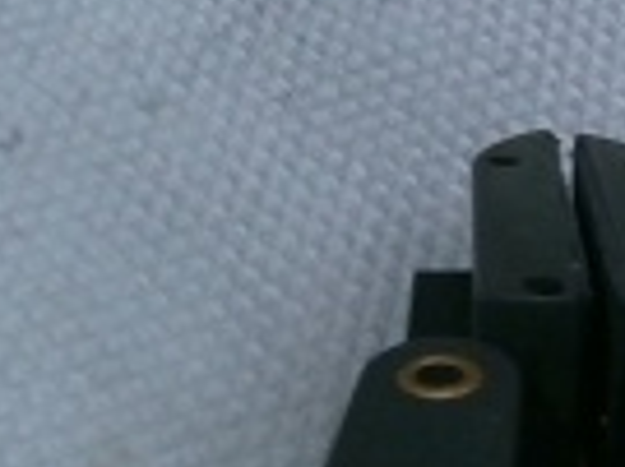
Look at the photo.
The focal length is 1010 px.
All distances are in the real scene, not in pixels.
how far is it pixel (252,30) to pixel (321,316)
41 millimeters
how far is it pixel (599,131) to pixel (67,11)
69 millimeters
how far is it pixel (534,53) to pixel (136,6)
51 millimeters
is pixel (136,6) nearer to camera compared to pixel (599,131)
no
